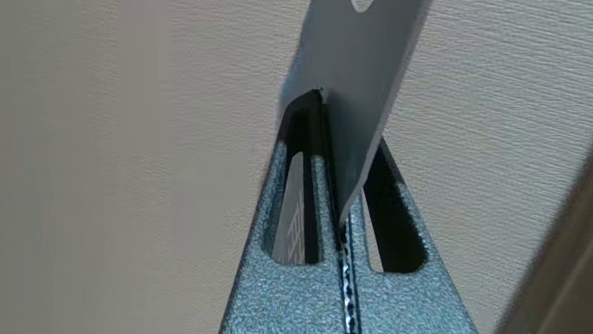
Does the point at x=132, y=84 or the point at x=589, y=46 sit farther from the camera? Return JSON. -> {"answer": "point at x=132, y=84"}
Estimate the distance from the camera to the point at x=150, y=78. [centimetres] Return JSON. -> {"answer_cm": 18.9}
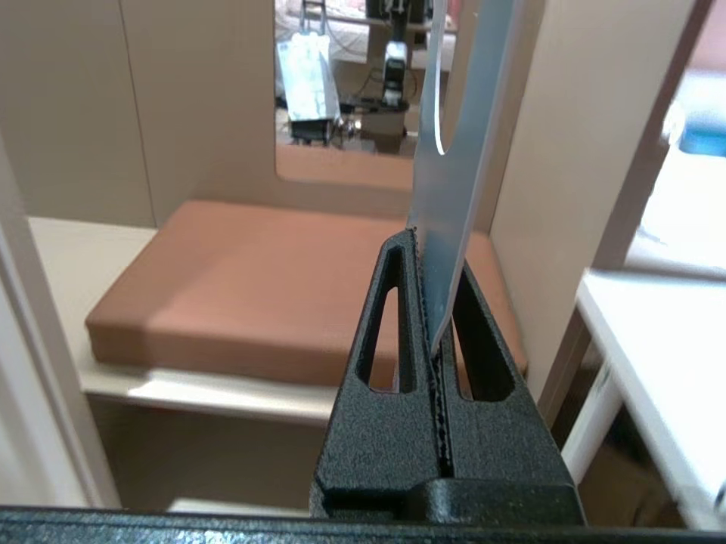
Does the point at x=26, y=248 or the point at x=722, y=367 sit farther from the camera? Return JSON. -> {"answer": "point at x=26, y=248"}
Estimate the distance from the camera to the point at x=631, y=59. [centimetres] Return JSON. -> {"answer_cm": 51.4}
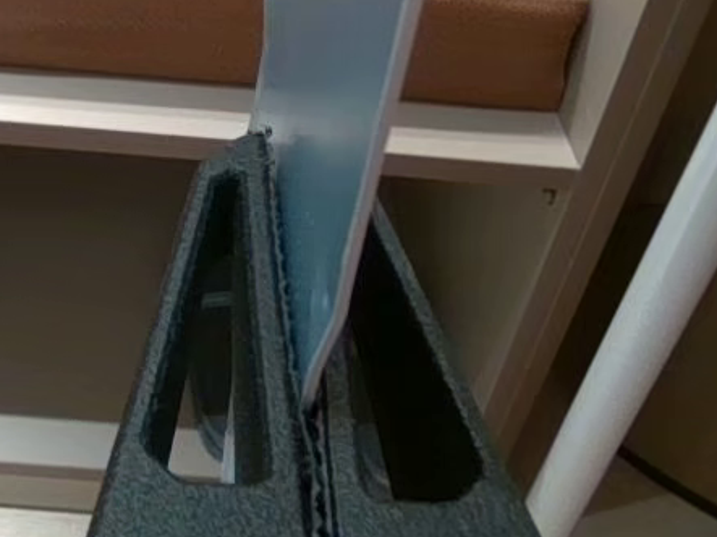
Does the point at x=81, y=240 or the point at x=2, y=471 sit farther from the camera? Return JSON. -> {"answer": "point at x=81, y=240"}
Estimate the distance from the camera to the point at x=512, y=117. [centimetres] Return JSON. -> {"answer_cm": 70.2}
